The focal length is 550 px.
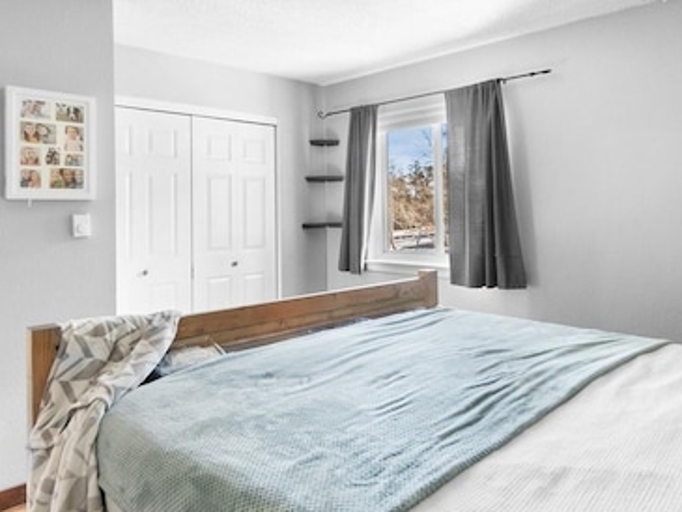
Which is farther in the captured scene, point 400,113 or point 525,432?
point 400,113

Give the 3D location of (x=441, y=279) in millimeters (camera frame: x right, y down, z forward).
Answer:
(712, 159, 3813)

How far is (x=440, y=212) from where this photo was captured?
3.93 metres

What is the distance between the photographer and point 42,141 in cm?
265

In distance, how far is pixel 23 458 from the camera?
2639mm

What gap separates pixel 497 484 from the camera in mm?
1056

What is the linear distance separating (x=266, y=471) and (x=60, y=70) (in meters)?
2.41

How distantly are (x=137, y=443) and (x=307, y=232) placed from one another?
328 cm

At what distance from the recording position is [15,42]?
2.57m

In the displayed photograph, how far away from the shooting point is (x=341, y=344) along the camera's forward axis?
2077 mm

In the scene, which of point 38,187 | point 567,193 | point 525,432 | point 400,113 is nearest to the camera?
point 525,432

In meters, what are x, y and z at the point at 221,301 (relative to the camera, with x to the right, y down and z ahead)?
(-0.87, 0.33, 4.11)

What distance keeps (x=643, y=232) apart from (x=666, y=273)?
24cm

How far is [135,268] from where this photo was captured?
3.65 m

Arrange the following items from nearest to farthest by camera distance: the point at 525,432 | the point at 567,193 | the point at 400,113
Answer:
the point at 525,432
the point at 567,193
the point at 400,113

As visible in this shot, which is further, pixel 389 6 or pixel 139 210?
pixel 139 210

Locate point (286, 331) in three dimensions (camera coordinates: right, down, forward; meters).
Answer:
(-0.23, 0.32, 2.36)

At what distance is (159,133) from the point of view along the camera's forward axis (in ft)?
12.1

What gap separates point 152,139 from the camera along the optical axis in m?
3.67

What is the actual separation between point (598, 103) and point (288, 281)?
8.59 ft

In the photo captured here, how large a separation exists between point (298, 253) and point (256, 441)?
3296 millimetres

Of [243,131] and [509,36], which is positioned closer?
[509,36]

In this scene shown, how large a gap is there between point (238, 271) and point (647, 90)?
116 inches
